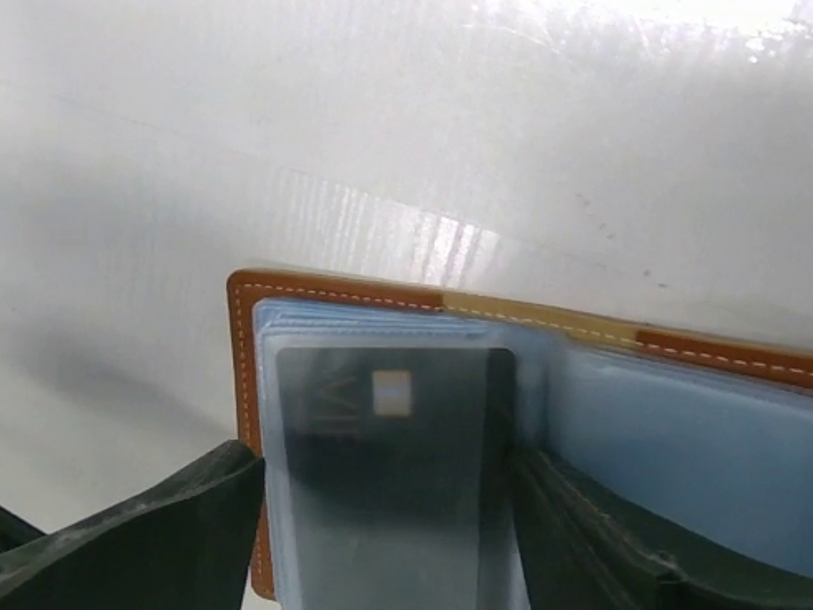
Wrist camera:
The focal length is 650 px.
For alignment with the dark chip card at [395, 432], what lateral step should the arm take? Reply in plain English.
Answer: Just about 0.2 cm to the right.
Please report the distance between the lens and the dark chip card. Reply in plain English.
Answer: Its depth is about 14.9 cm.
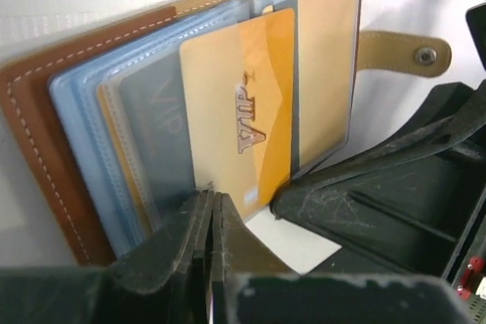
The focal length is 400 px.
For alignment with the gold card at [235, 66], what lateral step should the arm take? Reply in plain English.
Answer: Just about 0.8 cm to the right.
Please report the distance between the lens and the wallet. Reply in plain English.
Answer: Its depth is about 13.1 cm.
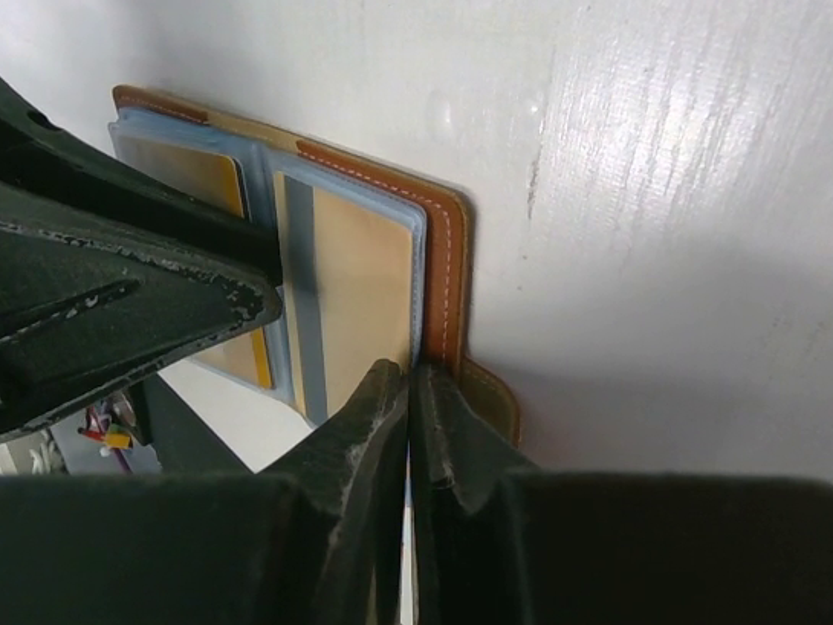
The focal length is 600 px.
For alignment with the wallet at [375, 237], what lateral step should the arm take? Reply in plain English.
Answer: Just about 0.8 cm to the left.
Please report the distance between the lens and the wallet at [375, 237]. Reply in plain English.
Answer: Its depth is about 14.2 cm.
